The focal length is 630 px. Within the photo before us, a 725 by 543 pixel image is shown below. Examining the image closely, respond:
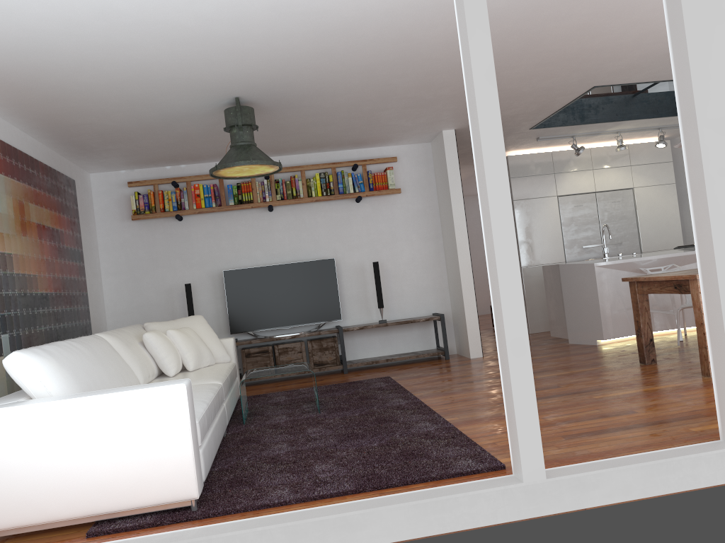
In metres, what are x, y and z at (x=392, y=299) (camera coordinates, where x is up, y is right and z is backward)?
(-0.32, 0.35, -7.27)

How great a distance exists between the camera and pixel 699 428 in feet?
10.6

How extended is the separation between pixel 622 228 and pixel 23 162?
7.33m

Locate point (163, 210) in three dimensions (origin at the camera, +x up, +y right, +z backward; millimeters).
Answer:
(662, -2146, -6786)

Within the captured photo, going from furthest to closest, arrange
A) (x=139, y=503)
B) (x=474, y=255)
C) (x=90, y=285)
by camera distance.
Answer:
(x=474, y=255)
(x=90, y=285)
(x=139, y=503)

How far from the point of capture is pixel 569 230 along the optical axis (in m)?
8.62

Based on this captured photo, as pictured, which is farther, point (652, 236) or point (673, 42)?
point (652, 236)

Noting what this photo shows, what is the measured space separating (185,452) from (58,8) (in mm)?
2280

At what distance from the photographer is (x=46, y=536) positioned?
2787 mm

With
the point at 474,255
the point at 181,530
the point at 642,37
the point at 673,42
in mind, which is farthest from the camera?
the point at 474,255

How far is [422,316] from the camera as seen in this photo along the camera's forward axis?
7.31m

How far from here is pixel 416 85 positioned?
5120 millimetres

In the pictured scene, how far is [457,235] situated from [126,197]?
3.67 meters

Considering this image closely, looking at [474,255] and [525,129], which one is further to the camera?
[474,255]

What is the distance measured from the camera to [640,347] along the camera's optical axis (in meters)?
5.25

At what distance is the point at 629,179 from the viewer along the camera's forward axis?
8.74 metres

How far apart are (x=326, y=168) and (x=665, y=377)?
162 inches

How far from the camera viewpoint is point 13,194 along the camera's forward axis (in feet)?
15.5

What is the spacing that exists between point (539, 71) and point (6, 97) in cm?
401

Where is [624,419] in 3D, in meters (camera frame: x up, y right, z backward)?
(-0.85, 1.50, -3.58)

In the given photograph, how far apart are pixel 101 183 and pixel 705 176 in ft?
20.2

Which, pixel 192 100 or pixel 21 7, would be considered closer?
pixel 21 7

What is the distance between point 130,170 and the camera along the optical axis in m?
6.94
